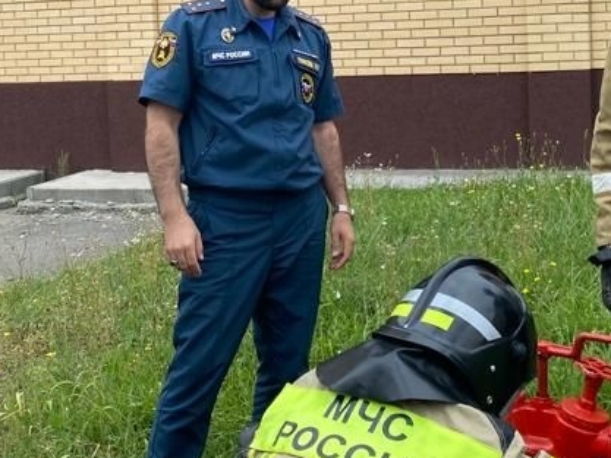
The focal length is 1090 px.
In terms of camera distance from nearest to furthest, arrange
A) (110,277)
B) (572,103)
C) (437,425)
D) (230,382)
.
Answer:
(437,425)
(230,382)
(110,277)
(572,103)

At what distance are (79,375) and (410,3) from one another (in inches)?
199

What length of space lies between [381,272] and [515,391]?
3452 mm

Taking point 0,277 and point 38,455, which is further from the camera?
point 0,277

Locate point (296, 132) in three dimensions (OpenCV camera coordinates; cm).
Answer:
(-3, -32, 360)

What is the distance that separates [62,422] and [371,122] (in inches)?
206

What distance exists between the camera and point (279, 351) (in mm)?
3745

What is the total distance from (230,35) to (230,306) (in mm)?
865

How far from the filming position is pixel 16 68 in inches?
404

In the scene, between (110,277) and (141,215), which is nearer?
(110,277)

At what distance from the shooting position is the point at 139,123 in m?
9.72

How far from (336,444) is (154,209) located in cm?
712

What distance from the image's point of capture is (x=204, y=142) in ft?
11.6

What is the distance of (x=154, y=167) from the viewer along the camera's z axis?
11.5ft

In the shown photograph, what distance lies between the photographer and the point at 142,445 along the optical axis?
401 centimetres

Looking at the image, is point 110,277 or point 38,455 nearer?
point 38,455

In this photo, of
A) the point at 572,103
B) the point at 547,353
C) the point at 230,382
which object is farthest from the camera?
the point at 572,103

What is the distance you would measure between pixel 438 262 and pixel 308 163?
199 centimetres

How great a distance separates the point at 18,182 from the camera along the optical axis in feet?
32.2

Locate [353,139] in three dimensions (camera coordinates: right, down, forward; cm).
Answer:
(40, -74, 904)

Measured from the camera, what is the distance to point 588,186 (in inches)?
271

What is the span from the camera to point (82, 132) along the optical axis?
33.0 feet

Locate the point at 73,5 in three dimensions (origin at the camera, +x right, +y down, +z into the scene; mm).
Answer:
(-2059, -2011, 9851)
